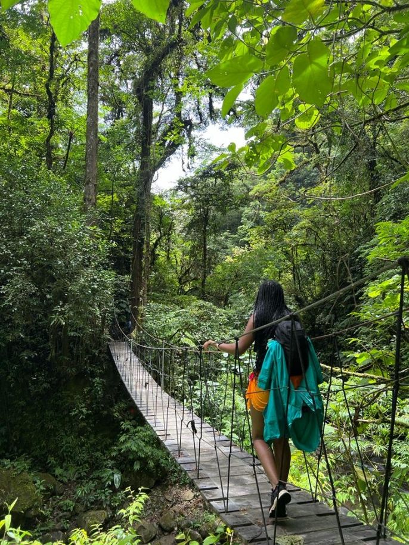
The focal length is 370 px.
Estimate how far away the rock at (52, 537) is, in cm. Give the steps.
Edge pixels: (40, 537), (64, 535)
Physical size ~ 21.3 cm
Size in the image = sqrt((64 - 40)**2 + (537 - 535)**2) = 24 px
Depth = focal length * physical size / size in the image = 370 * 21.3 / 24 = 328.4 cm
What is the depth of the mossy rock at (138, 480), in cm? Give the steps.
Edge pixels: (122, 481), (155, 480)
Physical size ~ 35.1 cm
Size in the image = sqrt((155 - 122)**2 + (481 - 480)**2) = 33 px
Depth = focal length * physical size / size in the image = 370 * 35.1 / 33 = 393.5 cm
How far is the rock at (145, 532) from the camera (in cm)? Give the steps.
Edge pixels: (144, 520), (144, 543)
Physical size ~ 20.3 cm
Size in the image = 543 - 520 = 23 px
Depth = focal length * physical size / size in the image = 370 * 20.3 / 23 = 326.6 cm
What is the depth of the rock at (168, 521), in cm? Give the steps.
Edge pixels: (168, 510), (168, 533)
Physical size ~ 21.0 cm
Size in the image = 533 - 510 = 23 px
Depth = focal length * physical size / size in the image = 370 * 21.0 / 23 = 337.8 cm
